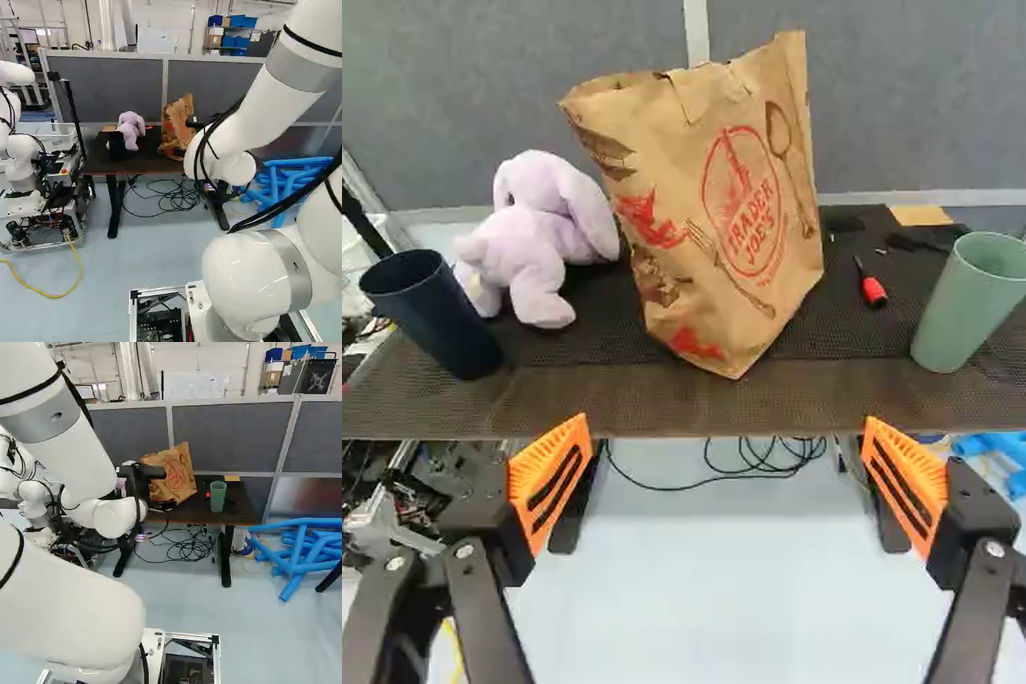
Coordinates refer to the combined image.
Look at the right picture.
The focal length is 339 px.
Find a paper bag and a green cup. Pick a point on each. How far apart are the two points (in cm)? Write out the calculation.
Paper bag: at (728, 214), depth ≈ 43.7 cm
Green cup: at (971, 315), depth ≈ 39.2 cm
Gap across the image ≈ 31.3 cm
Depth gap = 43.7 - 39.2 = 4.5 cm
Straight-line distance = √(gap across the image² + depth gap²) = √(31.3² + 4.5²) = 31.6 cm
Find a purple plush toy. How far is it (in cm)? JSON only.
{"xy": [531, 243], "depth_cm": 52.6}
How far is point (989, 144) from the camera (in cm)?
81.1
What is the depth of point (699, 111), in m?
0.36
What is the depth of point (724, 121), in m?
0.40
